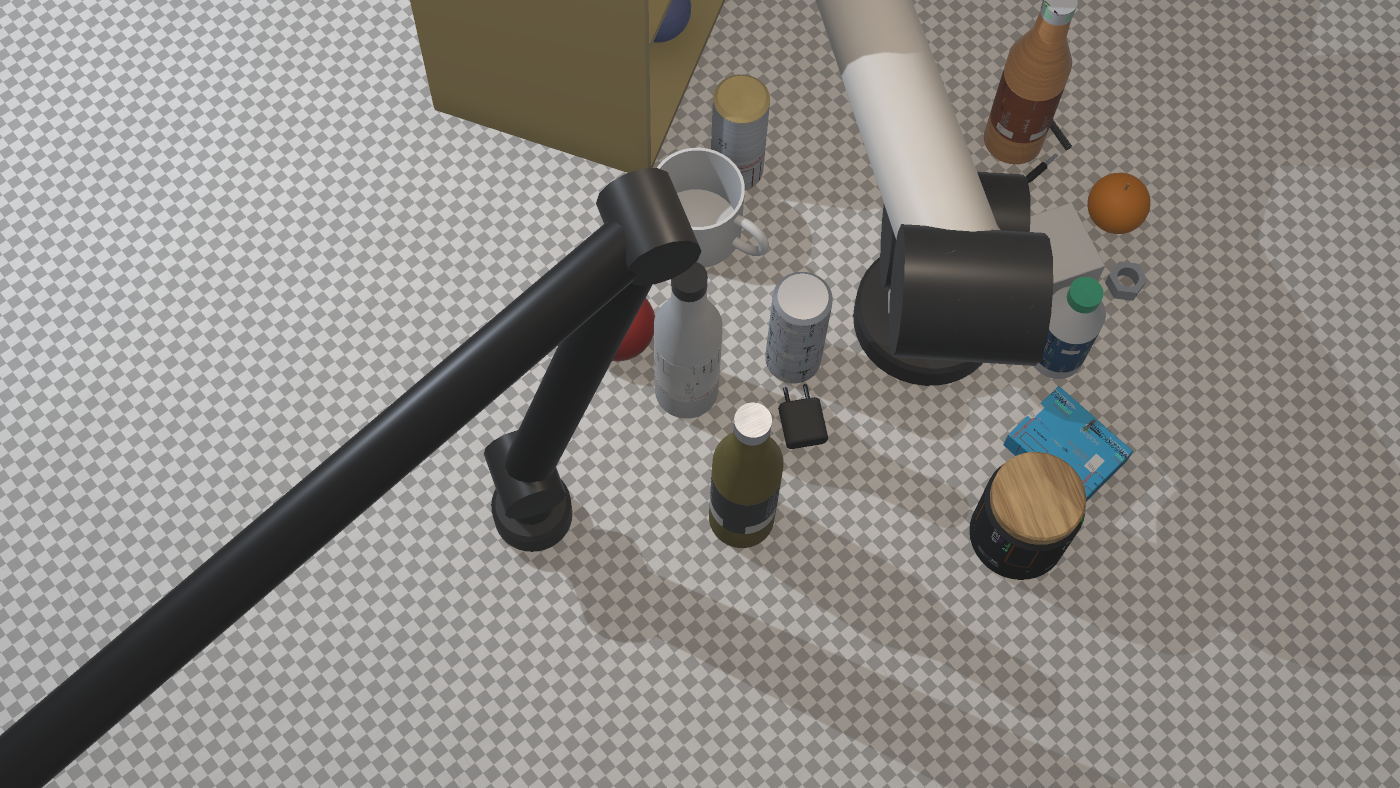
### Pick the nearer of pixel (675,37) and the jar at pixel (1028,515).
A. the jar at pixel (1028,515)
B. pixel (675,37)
A

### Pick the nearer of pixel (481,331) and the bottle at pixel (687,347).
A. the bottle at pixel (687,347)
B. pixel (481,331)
B

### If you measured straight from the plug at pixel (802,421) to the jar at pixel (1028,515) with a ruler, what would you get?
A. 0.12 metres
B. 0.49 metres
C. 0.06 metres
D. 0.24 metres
D

